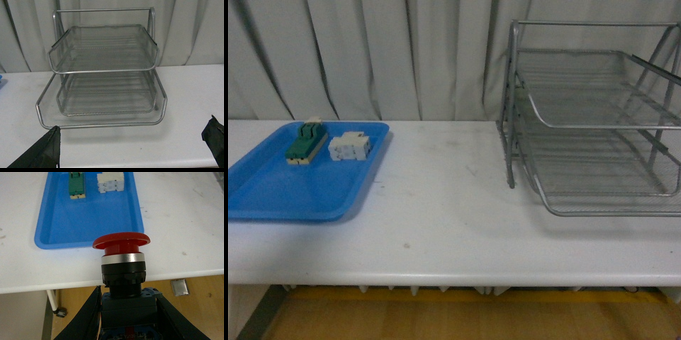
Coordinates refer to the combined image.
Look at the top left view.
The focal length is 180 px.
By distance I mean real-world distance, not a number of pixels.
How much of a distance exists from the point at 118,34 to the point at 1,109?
1.630 feet

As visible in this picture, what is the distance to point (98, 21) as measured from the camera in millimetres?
687

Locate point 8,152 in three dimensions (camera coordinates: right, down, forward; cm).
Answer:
(-24.3, 16.3, 41.2)

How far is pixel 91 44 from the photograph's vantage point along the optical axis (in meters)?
0.737

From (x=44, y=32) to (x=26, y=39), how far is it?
0.089m

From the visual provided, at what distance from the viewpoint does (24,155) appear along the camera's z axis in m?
0.075

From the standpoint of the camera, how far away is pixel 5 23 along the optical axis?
647mm

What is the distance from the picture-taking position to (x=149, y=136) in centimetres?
44.5

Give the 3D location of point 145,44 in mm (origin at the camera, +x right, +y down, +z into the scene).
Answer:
(109, -128, 579)

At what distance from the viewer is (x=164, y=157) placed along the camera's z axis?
0.390m

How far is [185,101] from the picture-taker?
0.575 metres

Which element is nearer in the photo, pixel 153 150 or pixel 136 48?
pixel 153 150

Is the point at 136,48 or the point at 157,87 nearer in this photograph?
the point at 157,87

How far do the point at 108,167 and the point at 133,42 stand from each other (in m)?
0.512

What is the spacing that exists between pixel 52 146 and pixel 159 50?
14.93 inches

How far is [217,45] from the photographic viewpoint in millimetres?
732

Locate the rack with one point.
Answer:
[103,53]
